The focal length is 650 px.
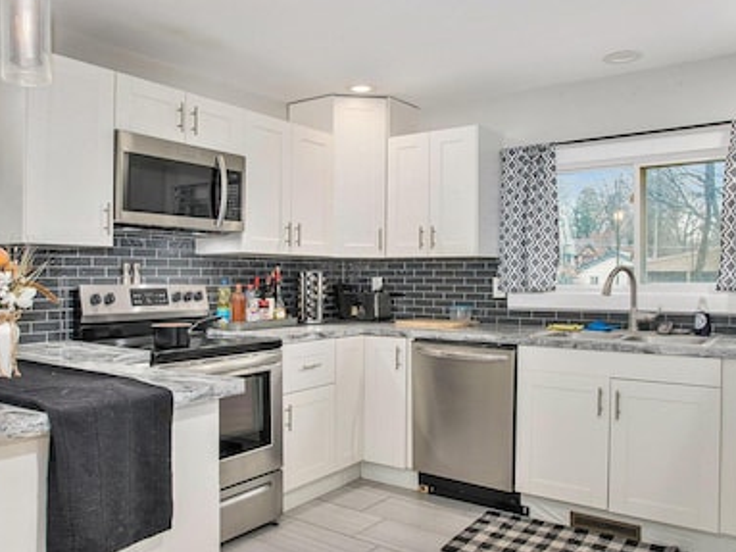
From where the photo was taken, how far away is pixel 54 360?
7.20 feet

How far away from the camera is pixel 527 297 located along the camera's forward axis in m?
3.96

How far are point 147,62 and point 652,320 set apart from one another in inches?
120

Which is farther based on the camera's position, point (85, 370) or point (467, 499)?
point (467, 499)

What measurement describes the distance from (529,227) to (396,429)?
1.44 meters

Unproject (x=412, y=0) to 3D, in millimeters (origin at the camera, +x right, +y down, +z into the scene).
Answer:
(182, -1156, 2765)

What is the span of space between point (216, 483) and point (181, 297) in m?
1.92

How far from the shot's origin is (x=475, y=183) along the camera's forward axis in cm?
384

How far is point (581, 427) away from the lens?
125 inches

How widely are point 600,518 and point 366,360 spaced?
57.8 inches

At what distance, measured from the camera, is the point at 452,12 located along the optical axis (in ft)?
9.48

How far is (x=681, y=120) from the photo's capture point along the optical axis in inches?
142

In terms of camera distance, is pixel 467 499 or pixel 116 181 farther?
pixel 467 499

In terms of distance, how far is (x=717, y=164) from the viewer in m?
3.54

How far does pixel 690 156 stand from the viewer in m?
3.58

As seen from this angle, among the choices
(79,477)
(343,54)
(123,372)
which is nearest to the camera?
(79,477)

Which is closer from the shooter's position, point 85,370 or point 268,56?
point 85,370

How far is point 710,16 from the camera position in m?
2.95

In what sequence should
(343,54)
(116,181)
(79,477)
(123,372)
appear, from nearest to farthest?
(79,477) → (123,372) → (116,181) → (343,54)

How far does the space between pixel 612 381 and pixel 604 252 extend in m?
1.03

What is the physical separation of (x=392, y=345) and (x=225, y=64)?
5.94 feet

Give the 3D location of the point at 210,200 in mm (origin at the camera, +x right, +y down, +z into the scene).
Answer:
(-812, -384, 3313)

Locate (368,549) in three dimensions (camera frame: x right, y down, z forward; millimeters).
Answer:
(-3, 1232, 2912)
